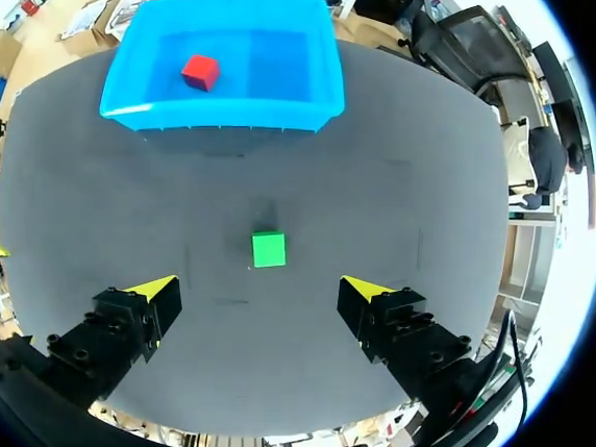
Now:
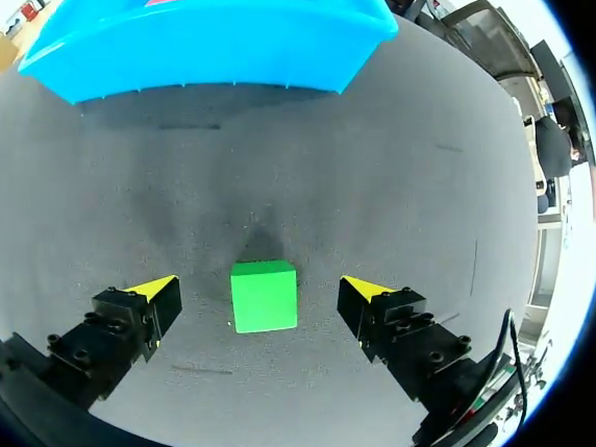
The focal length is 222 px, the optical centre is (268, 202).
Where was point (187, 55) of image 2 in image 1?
[224, 114]
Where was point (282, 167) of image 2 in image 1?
[279, 179]
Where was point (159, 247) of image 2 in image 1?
[210, 224]
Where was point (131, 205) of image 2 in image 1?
[192, 200]
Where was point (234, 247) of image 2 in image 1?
[253, 223]
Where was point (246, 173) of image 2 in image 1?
[259, 183]
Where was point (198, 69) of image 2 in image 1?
[230, 119]
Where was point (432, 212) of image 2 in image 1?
[376, 205]
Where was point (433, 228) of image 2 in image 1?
[377, 216]
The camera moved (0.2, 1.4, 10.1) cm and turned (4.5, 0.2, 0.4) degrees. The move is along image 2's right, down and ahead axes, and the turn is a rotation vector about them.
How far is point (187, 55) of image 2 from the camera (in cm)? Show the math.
Match in image 1: (224, 114)
Lens distortion: too large to triangulate
Depth ≈ 9.4 cm
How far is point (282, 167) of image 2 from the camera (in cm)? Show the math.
Match in image 1: (279, 179)
Lens distortion: small
Without the rotation = (279, 179) rotated by (-4.5, -0.2, -0.4) degrees = (278, 196)
Shift in y = 196 − 167 = 29 px
Pixels from centre = 196 − 202 = -6 px
Depth = (focal length × move down − pixels from centre × move ahead) / shift = (222 × 1.4 − (-6) × 10.1) / 29 = (310.8 − (-60.6)) / 29 = 371.4 / 29 = 12.8 cm
